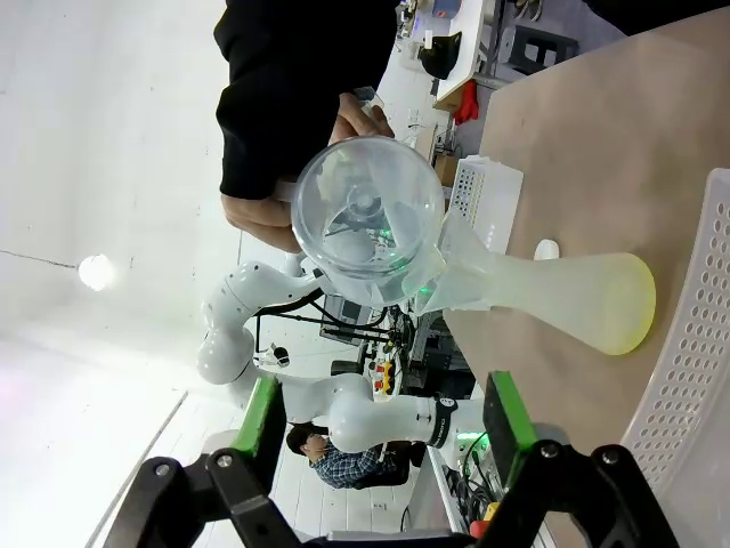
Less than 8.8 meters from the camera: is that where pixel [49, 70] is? yes
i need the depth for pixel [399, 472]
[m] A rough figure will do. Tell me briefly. Roughly 2.4 meters.
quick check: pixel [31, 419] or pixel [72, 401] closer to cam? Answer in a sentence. Pretty sure it's pixel [31, 419].
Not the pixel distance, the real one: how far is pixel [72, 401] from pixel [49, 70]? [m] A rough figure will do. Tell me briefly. Roughly 4.1 meters in a straight line.
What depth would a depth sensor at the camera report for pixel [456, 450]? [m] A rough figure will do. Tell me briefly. Approximately 0.9 meters.
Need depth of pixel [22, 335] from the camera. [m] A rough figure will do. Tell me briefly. About 3.6 meters.
